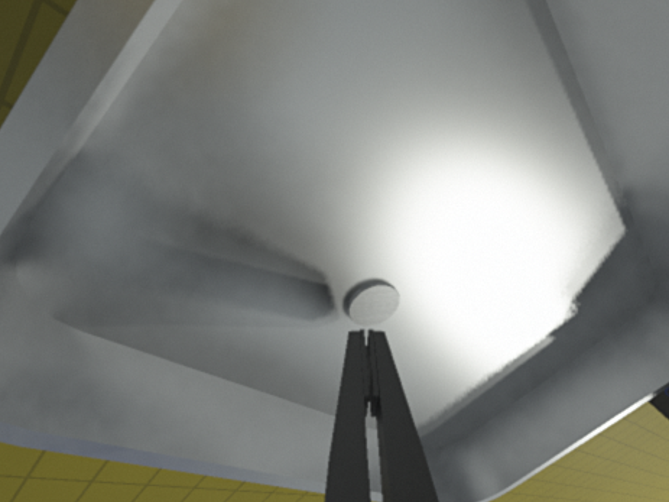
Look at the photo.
I'm trying to figure out if the coin seen at (373, 304) or the tray seen at (327, 190) is closer to the camera. Which?
the tray
which of pixel (62, 10) and pixel (372, 210) does the camera see from farther away
pixel (372, 210)
Which one is more in the foreground, pixel (425, 15) or pixel (577, 277)?
pixel (425, 15)
How far is the coin seen at (373, 304) away from the tray seen at (327, 190)? Report lengths in cm.
about 4.8 cm
What's the distance from my viewpoint to pixel (348, 54)? Report lengths in cm.
about 7.9 cm
how far is it pixel (613, 38) to pixel (577, 277)
Report lengths in cm.
about 10.4 cm
Say how far pixel (62, 10) is from pixel (348, 54). Report lengths in cm.
about 5.7 cm
How far does the camera sit from pixel (227, 52)? Report lengths in cm.
about 7.3 cm
